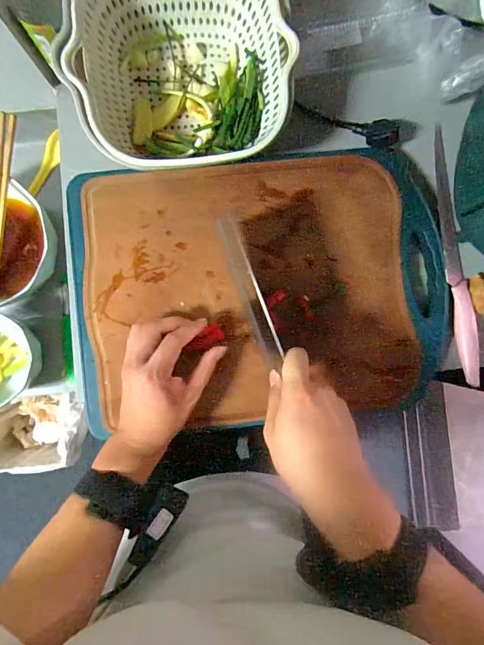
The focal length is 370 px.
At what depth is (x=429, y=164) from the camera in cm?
45.1

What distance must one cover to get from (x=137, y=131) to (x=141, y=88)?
0.055 meters

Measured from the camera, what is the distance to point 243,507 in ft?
1.293

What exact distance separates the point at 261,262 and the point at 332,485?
248 mm

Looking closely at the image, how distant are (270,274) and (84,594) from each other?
1.112 feet

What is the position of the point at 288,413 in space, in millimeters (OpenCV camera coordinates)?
(38, 73, 302)

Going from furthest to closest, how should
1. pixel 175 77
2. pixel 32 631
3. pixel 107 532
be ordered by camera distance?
pixel 175 77
pixel 107 532
pixel 32 631

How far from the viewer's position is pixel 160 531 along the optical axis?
0.342 m

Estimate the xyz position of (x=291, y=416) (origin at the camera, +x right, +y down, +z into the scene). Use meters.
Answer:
(0.040, 0.076, 0.300)

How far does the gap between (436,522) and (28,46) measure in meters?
1.617

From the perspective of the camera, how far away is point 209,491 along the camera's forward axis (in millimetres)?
418

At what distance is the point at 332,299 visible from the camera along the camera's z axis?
427 millimetres

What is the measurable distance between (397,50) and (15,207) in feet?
1.725

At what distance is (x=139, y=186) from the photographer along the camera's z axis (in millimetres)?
425

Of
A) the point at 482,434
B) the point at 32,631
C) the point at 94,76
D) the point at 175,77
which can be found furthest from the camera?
the point at 482,434

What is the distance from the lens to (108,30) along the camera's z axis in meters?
0.389

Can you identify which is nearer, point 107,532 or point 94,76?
point 107,532

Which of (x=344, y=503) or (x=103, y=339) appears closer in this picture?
(x=344, y=503)

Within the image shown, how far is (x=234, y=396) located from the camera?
0.413m

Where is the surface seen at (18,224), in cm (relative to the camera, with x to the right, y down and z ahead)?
(-29.9, -13.1, 49.9)

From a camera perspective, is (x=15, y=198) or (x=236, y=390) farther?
(x=15, y=198)

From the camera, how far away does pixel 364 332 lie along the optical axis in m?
0.421

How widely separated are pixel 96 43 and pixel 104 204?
15.5 centimetres
